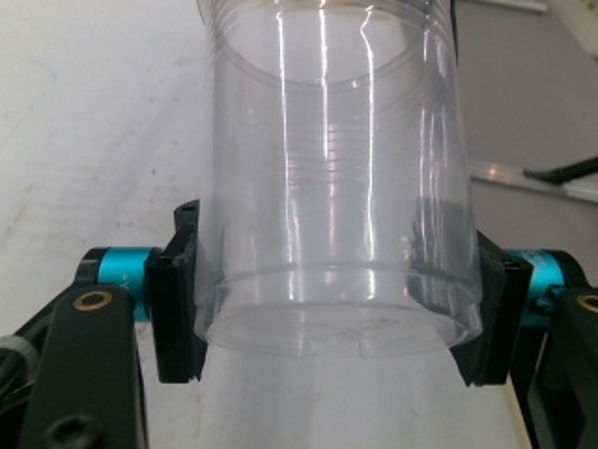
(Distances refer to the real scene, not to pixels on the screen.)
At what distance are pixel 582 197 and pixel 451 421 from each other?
139.5cm

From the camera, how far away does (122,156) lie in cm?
26.5

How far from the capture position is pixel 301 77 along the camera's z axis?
0.080 metres

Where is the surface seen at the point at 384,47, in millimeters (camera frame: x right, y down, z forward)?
(17, -35, 82)

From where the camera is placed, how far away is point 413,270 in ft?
0.239

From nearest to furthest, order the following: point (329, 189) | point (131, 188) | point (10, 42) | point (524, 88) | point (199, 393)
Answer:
point (329, 189)
point (199, 393)
point (131, 188)
point (10, 42)
point (524, 88)

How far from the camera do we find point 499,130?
1.539 metres

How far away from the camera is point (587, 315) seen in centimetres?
7.0

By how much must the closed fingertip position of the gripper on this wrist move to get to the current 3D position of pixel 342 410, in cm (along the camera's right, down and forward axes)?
(1.5, 7.5, 6.7)

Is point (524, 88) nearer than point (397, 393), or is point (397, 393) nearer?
point (397, 393)

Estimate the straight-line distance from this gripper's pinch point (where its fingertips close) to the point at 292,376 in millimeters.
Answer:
97

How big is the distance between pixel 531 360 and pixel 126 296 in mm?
83

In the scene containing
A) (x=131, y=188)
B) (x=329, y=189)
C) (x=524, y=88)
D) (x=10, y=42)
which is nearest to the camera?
(x=329, y=189)

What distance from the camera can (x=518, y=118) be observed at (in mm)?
1619

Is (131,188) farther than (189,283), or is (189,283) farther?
(131,188)

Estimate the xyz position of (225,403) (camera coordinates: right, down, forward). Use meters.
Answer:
(-0.032, 0.078, 0.175)

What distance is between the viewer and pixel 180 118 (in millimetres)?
301

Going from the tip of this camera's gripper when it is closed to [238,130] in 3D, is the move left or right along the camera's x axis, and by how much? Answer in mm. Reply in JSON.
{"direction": "left", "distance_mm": 18}

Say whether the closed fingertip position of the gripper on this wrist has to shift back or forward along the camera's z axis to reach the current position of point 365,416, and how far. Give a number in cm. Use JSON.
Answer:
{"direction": "forward", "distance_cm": 6.7}

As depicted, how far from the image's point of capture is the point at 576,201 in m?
1.281

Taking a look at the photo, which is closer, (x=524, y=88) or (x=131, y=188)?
(x=131, y=188)

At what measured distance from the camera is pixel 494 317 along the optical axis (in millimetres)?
82

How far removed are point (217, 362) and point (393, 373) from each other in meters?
0.084

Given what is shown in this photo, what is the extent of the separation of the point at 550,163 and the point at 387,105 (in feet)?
5.305

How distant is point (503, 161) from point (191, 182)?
4.566 ft

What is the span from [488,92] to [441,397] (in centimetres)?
182.7

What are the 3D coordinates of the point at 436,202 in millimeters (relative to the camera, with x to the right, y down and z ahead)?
(26, -4, 78)
